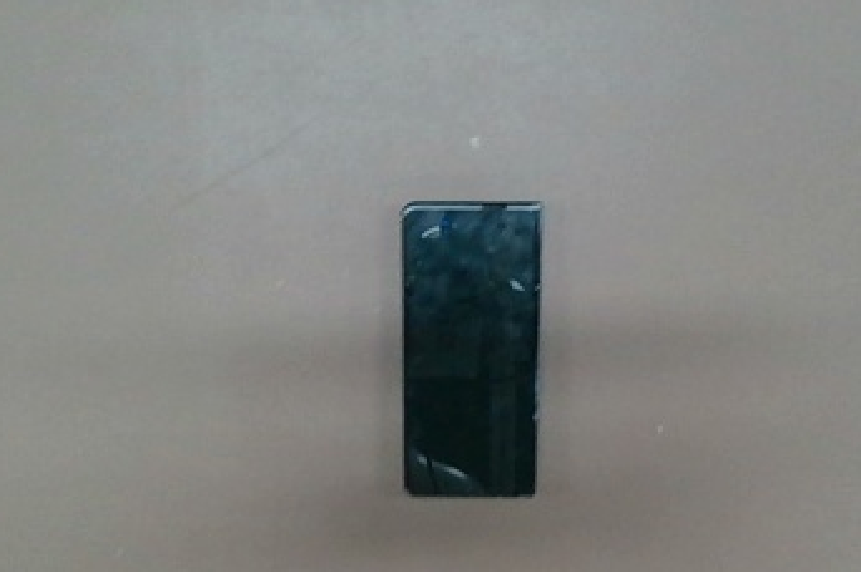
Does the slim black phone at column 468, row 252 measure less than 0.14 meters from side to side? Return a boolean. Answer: true
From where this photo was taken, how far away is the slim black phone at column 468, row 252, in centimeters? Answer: about 49.8 centimeters
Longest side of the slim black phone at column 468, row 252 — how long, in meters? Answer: about 0.155 meters
